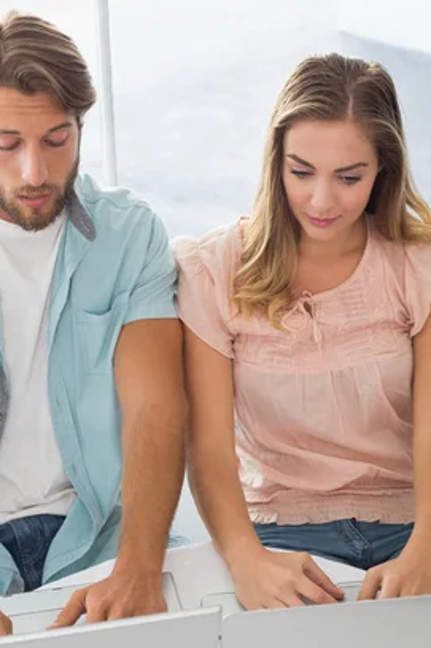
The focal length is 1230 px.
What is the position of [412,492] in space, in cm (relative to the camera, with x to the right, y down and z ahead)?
(30, 25, 186)

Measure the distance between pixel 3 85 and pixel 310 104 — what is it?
16.4 inches

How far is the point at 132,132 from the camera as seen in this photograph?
5728 millimetres

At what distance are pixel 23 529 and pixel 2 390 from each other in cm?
20

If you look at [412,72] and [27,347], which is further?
[412,72]

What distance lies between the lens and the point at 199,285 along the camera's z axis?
1805mm

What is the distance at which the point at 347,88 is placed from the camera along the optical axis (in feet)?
5.65

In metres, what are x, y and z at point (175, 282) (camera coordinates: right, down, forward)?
(-0.06, -0.06, 1.83)

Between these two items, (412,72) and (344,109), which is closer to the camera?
(344,109)

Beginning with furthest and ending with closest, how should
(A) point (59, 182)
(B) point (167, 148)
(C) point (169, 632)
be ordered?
(B) point (167, 148) → (A) point (59, 182) → (C) point (169, 632)

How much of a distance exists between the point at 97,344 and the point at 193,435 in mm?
196

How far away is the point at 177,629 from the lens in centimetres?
117

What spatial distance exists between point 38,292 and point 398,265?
1.74 feet

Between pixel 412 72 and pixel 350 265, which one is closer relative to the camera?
pixel 350 265

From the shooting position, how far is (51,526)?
1.80 m

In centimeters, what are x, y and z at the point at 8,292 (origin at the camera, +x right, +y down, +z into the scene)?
(-30, -5, 178)

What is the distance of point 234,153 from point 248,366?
12.5ft

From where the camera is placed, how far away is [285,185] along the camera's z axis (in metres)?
1.77

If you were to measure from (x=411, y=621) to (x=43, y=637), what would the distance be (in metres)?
0.37

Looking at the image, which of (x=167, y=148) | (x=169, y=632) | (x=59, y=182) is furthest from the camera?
(x=167, y=148)

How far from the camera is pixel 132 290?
5.92 ft

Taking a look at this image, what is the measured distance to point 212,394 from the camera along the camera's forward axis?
1755 mm

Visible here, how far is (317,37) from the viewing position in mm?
6140
